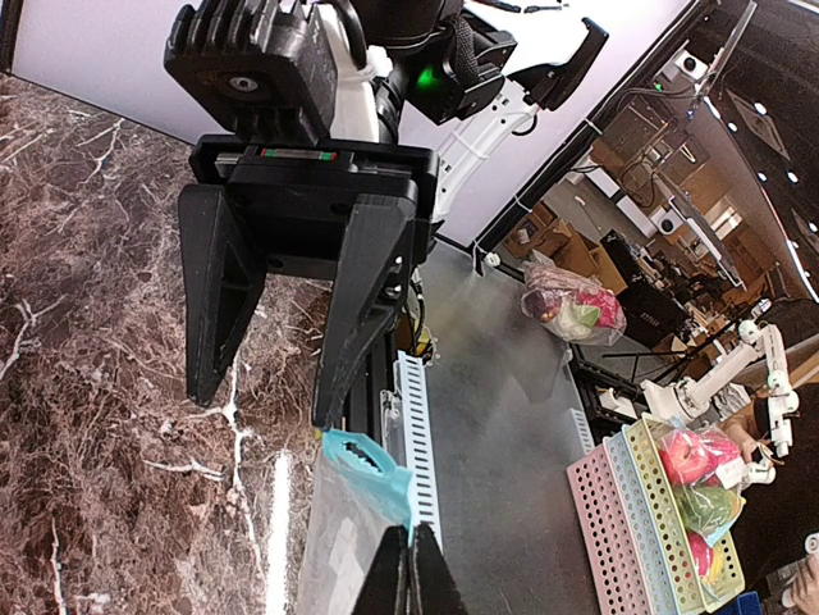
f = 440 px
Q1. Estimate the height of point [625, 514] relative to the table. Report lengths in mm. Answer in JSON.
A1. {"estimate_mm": 81}

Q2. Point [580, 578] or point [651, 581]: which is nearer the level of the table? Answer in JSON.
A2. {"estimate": "point [580, 578]"}

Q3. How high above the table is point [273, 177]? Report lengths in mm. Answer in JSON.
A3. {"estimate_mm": 291}

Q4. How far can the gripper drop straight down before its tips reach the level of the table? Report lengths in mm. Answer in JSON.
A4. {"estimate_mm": 290}

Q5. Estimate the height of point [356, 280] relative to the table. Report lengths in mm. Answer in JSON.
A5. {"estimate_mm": 290}

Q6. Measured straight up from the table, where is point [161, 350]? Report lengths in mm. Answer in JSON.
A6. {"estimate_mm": 0}

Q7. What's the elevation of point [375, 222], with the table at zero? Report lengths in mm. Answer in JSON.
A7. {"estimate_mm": 303}

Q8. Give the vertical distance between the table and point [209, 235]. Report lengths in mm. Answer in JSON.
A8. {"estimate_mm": 270}

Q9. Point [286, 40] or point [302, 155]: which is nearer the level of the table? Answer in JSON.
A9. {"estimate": "point [302, 155]"}

